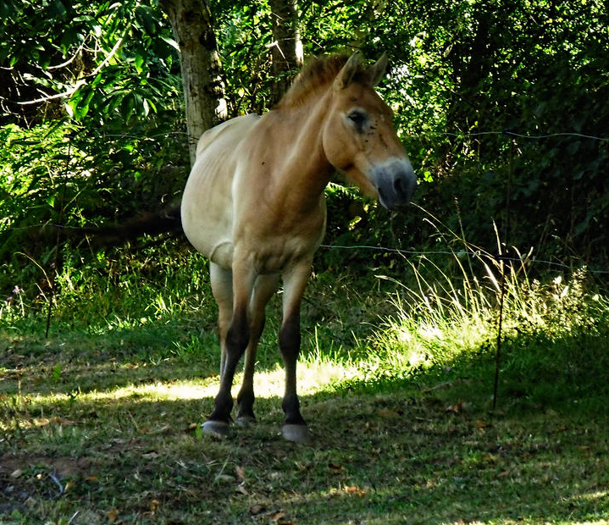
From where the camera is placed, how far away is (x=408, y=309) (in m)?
18.3

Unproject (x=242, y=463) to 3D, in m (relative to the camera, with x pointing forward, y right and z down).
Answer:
(11.73, -0.33, 1.08)

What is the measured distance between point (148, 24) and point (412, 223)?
4.56 meters

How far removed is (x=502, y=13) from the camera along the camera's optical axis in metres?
22.5

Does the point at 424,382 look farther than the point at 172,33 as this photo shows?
No

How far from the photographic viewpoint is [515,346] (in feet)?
51.8

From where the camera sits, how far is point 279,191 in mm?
12439

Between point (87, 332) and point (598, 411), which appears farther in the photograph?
point (87, 332)

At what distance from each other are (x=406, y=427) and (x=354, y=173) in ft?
7.06

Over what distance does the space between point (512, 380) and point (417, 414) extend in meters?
1.17

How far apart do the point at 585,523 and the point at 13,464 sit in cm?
321

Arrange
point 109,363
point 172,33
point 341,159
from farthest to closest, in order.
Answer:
point 172,33, point 109,363, point 341,159

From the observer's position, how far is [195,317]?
2040 cm

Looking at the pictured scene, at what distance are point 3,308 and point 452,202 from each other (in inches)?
203

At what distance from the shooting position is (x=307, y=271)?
42.1 ft

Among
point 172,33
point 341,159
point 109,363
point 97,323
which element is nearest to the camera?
point 341,159

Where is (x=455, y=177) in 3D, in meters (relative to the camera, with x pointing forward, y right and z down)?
(20.38, 1.41, -0.80)

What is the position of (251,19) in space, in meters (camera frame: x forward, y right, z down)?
(26.38, -0.65, -2.96)

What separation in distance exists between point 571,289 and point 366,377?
5.92ft

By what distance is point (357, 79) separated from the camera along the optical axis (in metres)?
11.9

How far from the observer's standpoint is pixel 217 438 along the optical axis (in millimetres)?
12525

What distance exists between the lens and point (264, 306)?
13.3 meters

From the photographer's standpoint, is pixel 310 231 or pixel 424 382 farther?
pixel 424 382
